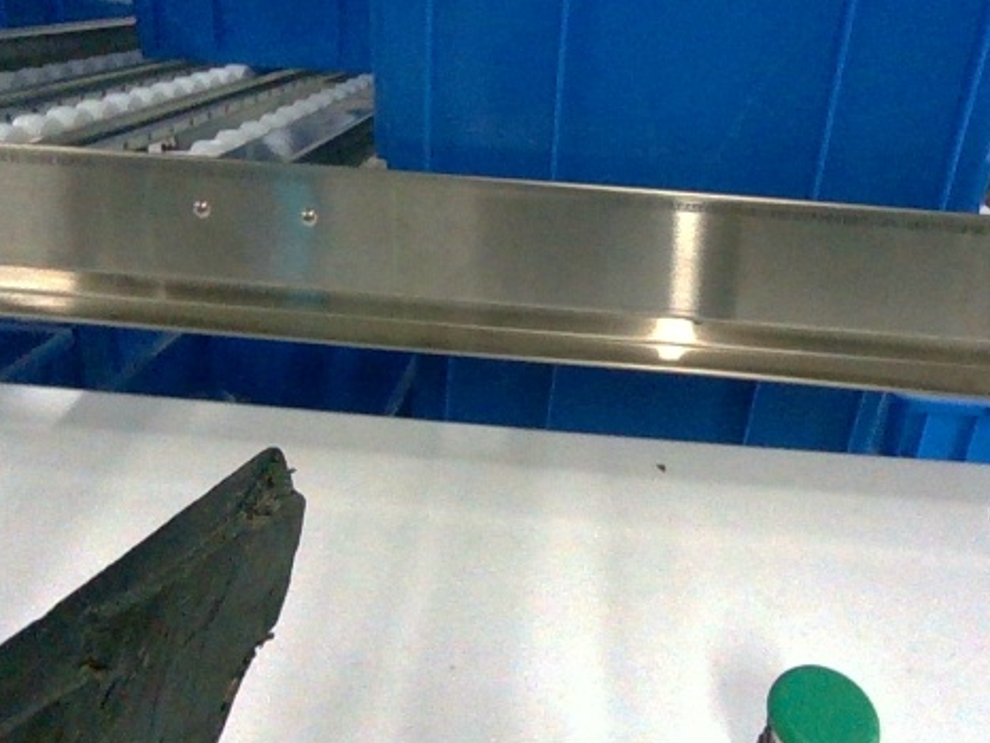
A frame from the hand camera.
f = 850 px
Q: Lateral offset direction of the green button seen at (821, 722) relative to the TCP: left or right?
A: Right.
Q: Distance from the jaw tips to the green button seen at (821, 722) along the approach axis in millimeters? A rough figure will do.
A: 99 millimeters.
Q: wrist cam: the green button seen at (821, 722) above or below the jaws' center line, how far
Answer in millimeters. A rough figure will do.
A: Down: 200 millimeters.
